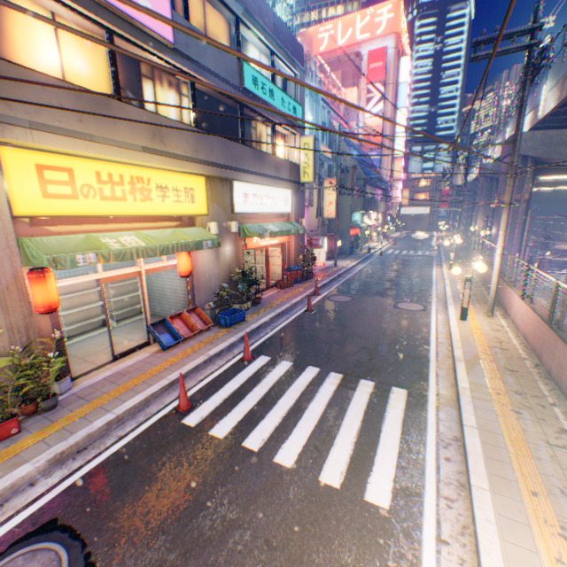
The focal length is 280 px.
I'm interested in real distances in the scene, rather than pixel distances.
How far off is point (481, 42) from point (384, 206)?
29783 millimetres

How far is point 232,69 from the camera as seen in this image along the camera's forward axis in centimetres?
1070

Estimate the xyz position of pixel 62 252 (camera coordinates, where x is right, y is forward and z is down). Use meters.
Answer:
(-4.66, 5.98, -0.64)

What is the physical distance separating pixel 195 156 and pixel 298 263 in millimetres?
9229

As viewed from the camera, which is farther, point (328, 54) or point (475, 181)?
point (475, 181)

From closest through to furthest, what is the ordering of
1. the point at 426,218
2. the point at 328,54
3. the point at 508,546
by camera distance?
the point at 508,546, the point at 328,54, the point at 426,218

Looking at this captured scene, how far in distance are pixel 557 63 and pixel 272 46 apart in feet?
50.6

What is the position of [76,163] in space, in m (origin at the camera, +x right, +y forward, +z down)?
(-4.75, 6.51, -2.76)

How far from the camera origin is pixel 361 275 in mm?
19438

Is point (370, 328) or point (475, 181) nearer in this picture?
point (370, 328)

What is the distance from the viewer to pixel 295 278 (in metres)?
16.5

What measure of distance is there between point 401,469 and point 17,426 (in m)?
6.98

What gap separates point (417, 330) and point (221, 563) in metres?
8.99

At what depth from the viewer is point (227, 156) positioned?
35.7 ft

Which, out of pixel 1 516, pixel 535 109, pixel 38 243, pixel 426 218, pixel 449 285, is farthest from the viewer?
pixel 426 218

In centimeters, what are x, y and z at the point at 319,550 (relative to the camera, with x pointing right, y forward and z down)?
(45, 357, 337)

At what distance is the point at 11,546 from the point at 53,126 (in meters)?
7.21

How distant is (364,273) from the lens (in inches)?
799

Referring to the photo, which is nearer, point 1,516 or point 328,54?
point 1,516

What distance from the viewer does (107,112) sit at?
6.89 meters

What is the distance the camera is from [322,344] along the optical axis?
9.28m

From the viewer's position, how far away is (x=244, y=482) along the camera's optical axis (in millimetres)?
4508

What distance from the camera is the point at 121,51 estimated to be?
2.31m
